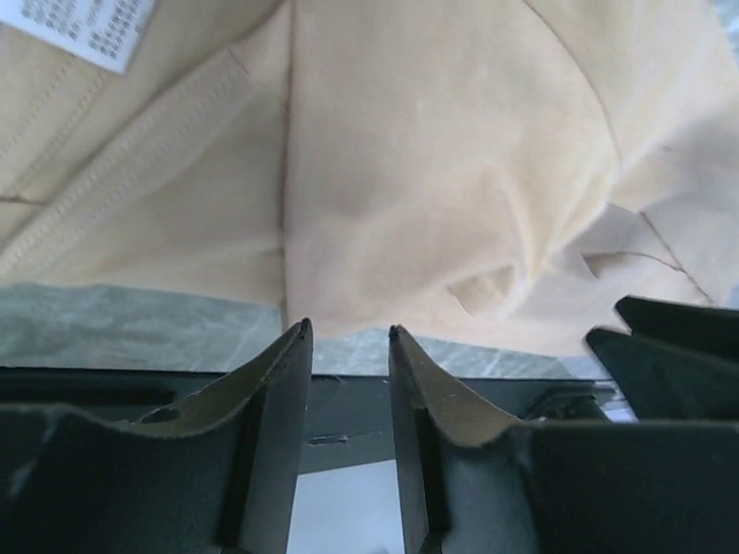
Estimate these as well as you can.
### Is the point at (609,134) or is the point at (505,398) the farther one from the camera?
the point at (505,398)

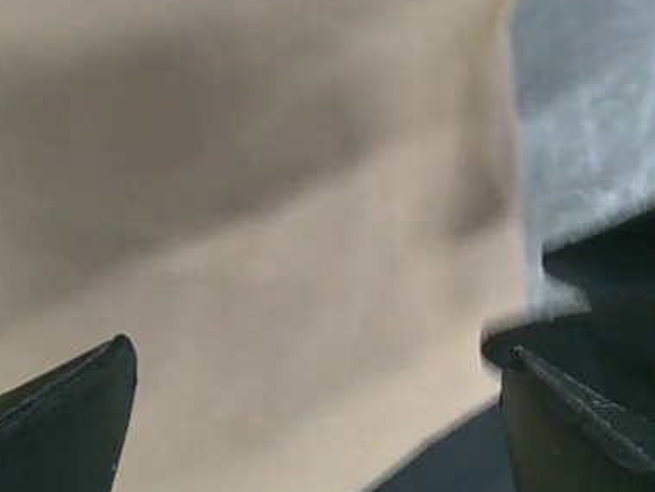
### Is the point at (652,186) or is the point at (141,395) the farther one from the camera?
the point at (652,186)

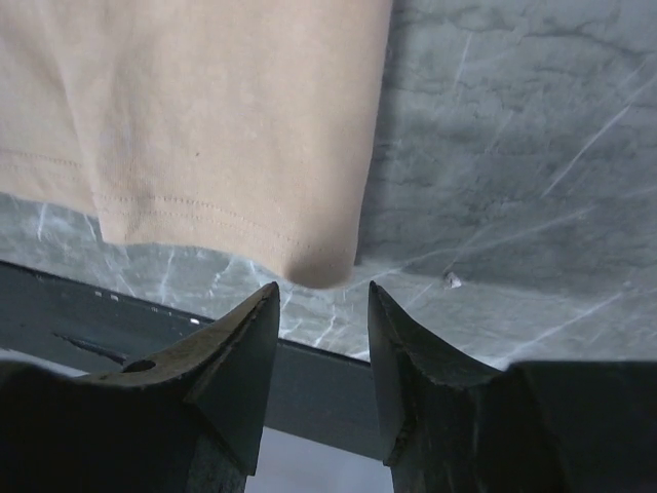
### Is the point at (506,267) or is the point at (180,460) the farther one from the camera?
the point at (506,267)

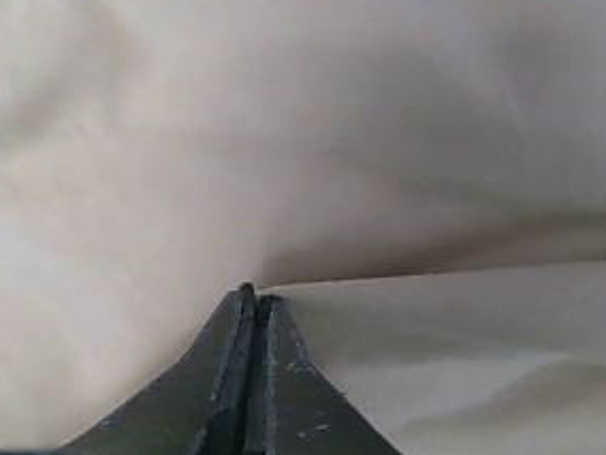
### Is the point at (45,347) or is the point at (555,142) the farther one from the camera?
the point at (45,347)

